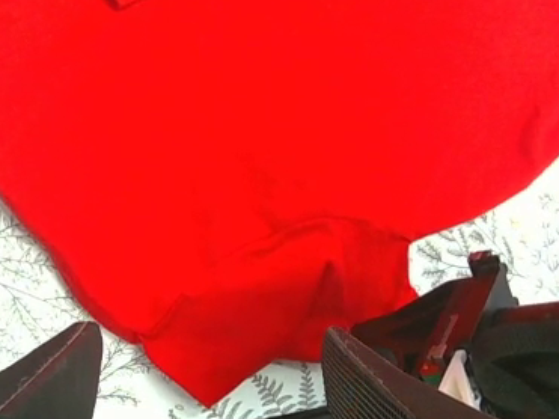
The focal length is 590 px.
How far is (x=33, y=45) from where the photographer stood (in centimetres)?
27.1

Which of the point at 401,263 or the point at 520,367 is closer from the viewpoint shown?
the point at 520,367

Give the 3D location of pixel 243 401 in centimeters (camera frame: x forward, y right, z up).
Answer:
(33.0, -2.1, -11.0)

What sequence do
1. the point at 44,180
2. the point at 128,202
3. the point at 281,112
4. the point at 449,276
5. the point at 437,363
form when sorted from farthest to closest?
the point at 449,276 → the point at 281,112 → the point at 128,202 → the point at 44,180 → the point at 437,363

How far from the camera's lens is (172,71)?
1.023 feet

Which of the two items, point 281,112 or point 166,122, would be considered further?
point 281,112

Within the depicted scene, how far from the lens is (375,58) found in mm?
392

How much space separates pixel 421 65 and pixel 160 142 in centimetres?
19.9

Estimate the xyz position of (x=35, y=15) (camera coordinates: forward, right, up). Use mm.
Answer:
(272, -113, 90)

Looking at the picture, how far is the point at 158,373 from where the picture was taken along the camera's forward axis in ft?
0.99

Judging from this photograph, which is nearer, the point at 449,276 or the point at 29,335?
the point at 29,335

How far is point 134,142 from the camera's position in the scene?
0.30m

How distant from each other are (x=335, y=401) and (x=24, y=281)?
0.19 meters

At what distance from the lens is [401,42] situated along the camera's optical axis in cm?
40.6

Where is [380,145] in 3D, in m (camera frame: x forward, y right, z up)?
(0.389, 0.063, 0.040)

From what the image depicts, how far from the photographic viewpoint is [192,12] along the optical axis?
0.32 metres

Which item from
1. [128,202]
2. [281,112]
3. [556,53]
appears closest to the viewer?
[128,202]

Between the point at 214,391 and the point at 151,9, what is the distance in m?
0.20

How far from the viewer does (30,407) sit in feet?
0.29

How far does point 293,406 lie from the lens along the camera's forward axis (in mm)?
350

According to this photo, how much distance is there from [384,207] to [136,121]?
17.2 centimetres

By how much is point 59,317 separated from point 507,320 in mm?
208

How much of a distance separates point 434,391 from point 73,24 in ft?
0.82
